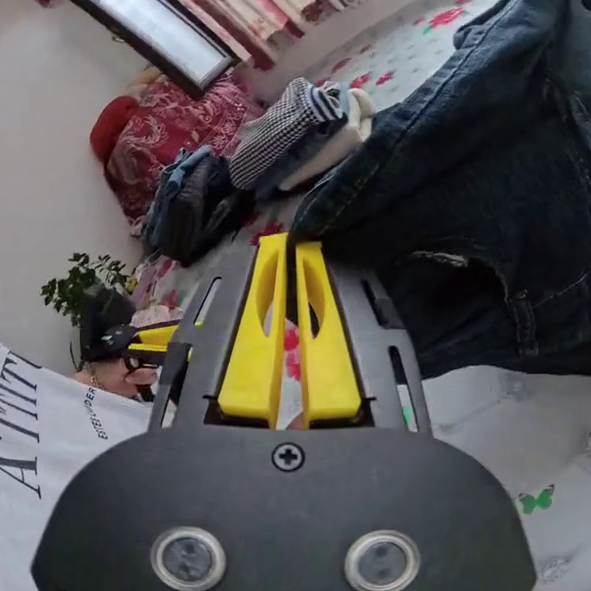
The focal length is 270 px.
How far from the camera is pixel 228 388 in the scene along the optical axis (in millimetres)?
68

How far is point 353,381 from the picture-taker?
0.070 metres

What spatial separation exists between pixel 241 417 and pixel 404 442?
3.8cm

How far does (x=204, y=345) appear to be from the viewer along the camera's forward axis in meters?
0.076

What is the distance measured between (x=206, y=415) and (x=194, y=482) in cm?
1.8

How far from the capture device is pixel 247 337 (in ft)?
0.259

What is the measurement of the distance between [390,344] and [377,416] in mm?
22

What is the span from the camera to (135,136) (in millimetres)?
1128

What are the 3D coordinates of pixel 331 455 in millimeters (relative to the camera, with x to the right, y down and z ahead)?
(7, 32, 51)

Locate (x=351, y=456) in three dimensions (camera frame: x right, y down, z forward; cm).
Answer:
(1.1, 3.3, 5.1)

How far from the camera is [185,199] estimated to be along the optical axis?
77.3 centimetres

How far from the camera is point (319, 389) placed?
0.069 metres

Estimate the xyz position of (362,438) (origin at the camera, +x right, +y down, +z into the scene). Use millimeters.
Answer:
(14, 30, 53)

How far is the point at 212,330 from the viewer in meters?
0.079

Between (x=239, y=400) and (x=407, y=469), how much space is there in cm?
4.2

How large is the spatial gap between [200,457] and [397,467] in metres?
0.039

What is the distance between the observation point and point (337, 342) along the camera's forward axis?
0.078m
